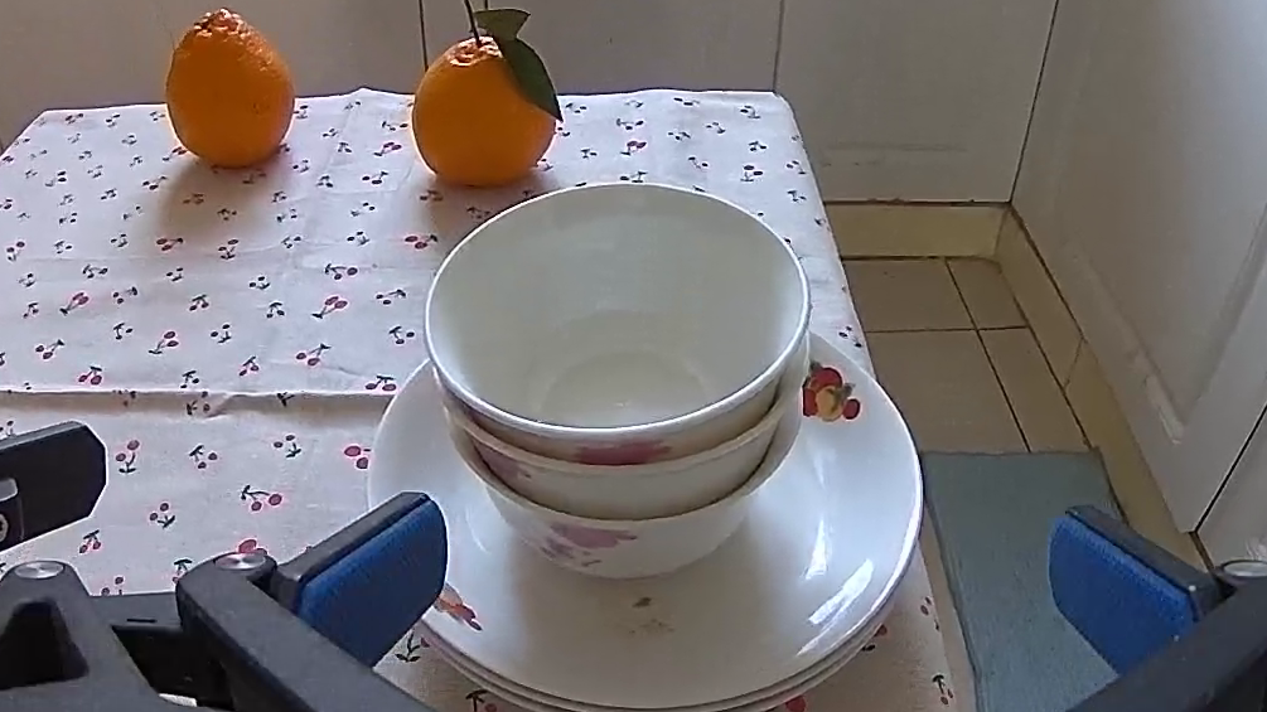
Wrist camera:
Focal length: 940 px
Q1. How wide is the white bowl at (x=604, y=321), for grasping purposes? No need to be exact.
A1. 108 millimetres.

